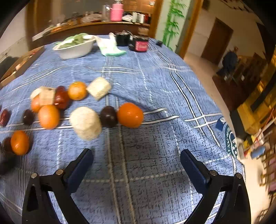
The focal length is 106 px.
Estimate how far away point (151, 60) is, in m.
0.267
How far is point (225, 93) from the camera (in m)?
1.633
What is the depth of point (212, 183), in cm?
4.9
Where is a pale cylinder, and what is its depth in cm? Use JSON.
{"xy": [85, 122], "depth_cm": 10.3}
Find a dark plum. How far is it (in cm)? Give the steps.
Pixel: (108, 116)
Edge pixels: (106, 105), (109, 127)
Span in the image = √((109 - 106)² + (127 - 105)²) = 22 px
Actual span ≈ 2.8 cm
Distance = focal length × actual span / span in the image = 106 × 2.8 / 22 = 13.5 cm
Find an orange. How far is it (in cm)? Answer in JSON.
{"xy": [130, 114], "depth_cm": 12.0}
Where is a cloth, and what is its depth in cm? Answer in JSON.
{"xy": [110, 46], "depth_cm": 26.8}
